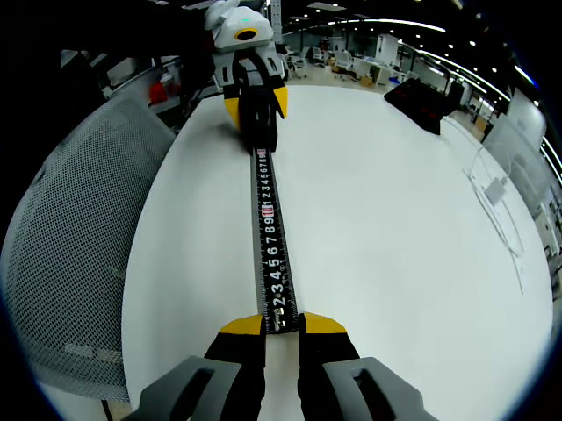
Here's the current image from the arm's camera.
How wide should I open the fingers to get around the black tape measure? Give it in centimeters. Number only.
2.5

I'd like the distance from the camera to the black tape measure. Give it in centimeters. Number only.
12.6

